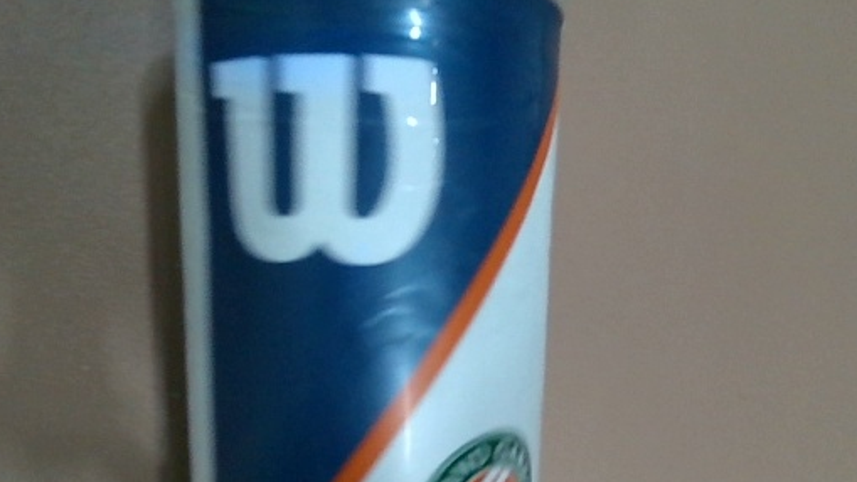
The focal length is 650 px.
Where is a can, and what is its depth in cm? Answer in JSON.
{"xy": [369, 61], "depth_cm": 10.2}
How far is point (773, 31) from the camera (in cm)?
22.3
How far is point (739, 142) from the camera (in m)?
0.22
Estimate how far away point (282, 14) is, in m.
0.10
